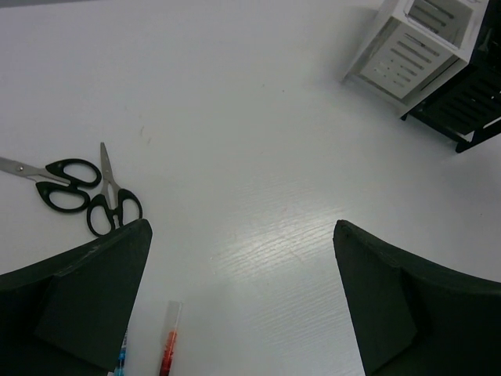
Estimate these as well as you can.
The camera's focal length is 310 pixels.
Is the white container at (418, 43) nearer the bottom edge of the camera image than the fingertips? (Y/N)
N.
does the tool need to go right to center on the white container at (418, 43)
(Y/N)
Y
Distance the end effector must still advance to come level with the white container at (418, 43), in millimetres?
That'd be 286mm.
